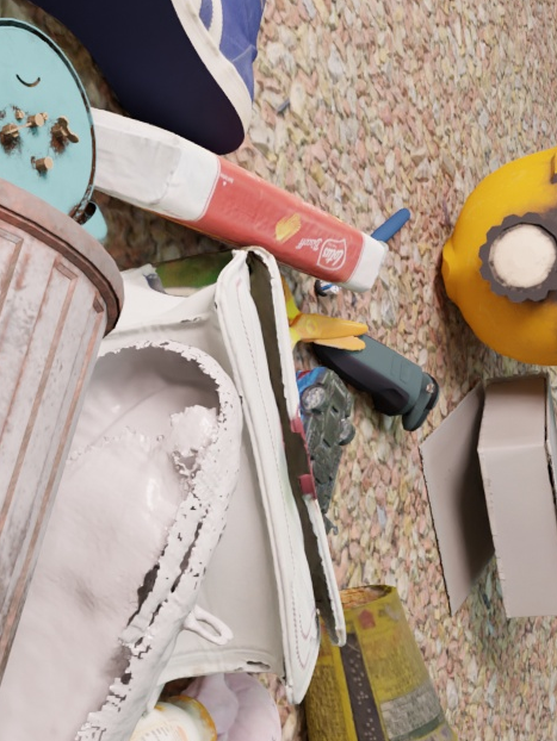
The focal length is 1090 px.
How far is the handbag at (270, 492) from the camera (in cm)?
52.1
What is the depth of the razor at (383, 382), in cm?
77.9
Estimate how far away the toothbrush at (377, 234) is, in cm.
80.4
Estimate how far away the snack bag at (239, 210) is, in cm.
59.4
